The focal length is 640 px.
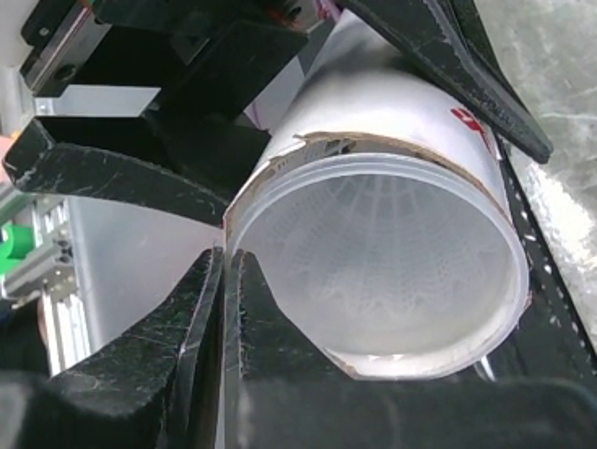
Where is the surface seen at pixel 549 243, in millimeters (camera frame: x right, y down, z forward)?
(162, 12, 428)

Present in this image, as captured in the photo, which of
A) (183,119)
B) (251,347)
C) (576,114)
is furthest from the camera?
(576,114)

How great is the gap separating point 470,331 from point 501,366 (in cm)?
30.5

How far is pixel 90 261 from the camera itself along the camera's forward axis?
2.449ft

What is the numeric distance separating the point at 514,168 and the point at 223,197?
305mm

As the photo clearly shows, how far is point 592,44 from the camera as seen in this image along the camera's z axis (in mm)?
422

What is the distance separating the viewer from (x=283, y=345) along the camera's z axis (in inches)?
3.56

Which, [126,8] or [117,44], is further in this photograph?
[117,44]

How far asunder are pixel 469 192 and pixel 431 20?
1.98 inches

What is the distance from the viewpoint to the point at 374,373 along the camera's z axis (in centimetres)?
16.0

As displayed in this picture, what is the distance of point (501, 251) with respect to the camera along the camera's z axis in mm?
142

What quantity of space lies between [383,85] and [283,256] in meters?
0.05

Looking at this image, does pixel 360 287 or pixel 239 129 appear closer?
pixel 360 287

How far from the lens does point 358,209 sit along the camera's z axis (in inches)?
5.78

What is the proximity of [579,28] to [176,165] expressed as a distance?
34.6 centimetres

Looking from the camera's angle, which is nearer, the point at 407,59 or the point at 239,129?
the point at 407,59

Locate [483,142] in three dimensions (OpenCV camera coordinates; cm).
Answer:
(4.5, -2.0, 16.0)

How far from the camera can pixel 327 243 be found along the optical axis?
151mm

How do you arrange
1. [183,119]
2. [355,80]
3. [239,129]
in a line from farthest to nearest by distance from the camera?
1. [239,129]
2. [183,119]
3. [355,80]

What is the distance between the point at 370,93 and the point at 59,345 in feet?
2.29

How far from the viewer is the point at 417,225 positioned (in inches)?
5.78

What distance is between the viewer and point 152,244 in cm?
67.9

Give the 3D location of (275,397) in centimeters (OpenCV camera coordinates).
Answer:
(-0.1, 0.9, 3.4)
